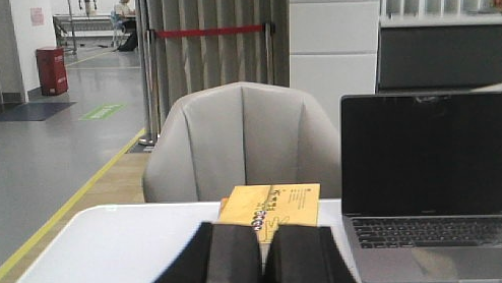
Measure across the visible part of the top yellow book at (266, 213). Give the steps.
True size ~ 14.7 cm
Endpoints: (219, 215), (317, 212)
Size in the image = sqrt((317 - 219)**2 + (215 - 212)**2) = 98 px
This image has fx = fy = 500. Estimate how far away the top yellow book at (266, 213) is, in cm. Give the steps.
Distance = focal length * true size / size in the image = 500 * 14.7 / 98 = 75.0 cm
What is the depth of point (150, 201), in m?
1.104
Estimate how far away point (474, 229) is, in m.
0.798
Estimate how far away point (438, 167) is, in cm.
84.7
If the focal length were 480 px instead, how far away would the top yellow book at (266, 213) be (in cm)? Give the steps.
Distance = focal length * true size / size in the image = 480 * 14.7 / 98 = 72.0 cm
